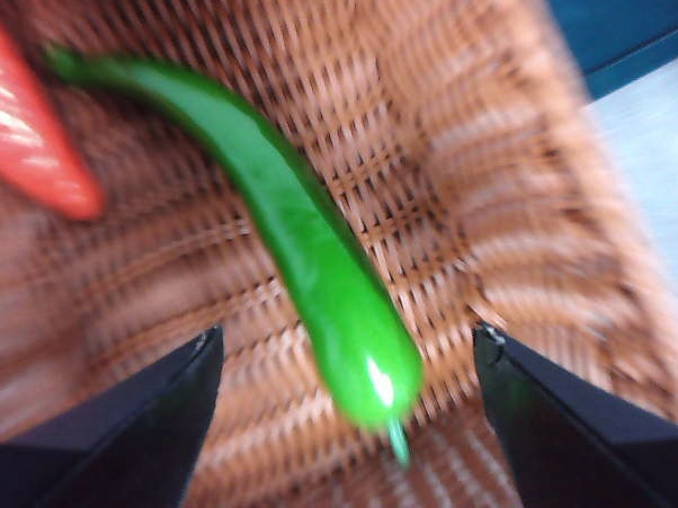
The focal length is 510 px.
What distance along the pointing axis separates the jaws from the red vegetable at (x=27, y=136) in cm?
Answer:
4.5cm.
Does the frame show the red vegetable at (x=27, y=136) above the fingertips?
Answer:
Yes.
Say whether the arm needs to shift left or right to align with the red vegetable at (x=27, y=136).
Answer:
Left.
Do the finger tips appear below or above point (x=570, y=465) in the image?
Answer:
Above.
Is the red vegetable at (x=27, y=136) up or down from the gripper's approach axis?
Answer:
Up.
